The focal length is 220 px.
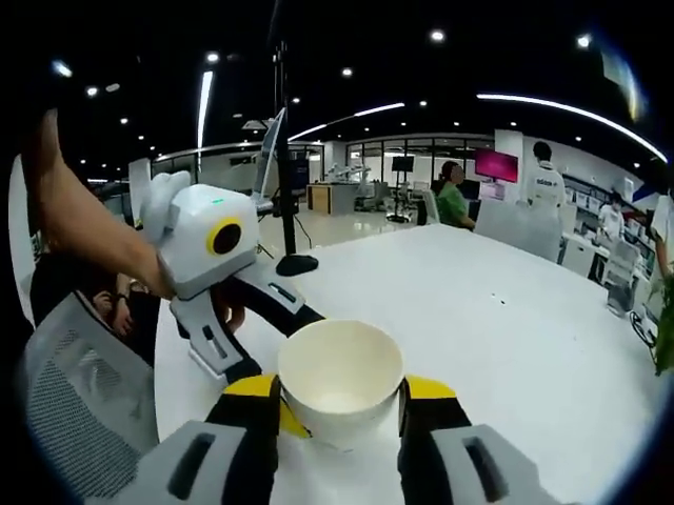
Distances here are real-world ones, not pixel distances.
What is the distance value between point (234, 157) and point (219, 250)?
638.3 cm

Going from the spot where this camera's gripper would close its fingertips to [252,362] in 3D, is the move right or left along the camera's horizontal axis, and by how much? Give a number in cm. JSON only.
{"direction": "left", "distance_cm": 6.9}

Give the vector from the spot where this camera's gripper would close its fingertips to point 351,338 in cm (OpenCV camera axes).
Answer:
(-0.3, -1.3, 0.3)

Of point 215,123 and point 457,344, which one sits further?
point 215,123

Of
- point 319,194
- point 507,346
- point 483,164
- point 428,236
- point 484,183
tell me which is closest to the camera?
point 507,346

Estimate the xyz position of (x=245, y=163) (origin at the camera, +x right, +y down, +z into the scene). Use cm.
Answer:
(-248.6, -287.6, 518.3)

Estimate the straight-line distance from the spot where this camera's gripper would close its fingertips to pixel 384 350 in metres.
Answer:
0.022

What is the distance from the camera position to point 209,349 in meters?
0.124

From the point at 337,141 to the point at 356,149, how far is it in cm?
57.9

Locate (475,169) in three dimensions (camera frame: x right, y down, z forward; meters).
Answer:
(1.702, -1.225, 2.147)

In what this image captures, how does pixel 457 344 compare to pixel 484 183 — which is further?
pixel 484 183

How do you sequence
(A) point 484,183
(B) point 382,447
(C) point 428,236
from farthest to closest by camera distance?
(A) point 484,183
(C) point 428,236
(B) point 382,447

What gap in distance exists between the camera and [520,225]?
73.5cm

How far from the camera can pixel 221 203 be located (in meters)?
0.123

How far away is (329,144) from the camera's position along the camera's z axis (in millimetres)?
5322

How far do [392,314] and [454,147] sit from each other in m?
5.728

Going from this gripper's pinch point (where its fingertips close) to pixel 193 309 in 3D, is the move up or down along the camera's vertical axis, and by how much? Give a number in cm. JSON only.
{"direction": "up", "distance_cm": 2.6}

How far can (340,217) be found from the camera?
4.827 m

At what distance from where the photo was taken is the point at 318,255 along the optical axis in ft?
2.043

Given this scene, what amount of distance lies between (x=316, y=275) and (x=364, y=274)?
0.111 metres

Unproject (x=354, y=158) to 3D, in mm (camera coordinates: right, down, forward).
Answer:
(461, -2995, 5452)

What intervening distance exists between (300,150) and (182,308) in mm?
6196

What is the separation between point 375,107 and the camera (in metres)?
3.711

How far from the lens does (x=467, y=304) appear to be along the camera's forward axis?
1.243 feet

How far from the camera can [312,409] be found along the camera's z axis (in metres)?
0.084

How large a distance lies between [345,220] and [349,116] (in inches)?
102.16

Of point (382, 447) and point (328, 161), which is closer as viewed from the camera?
point (382, 447)
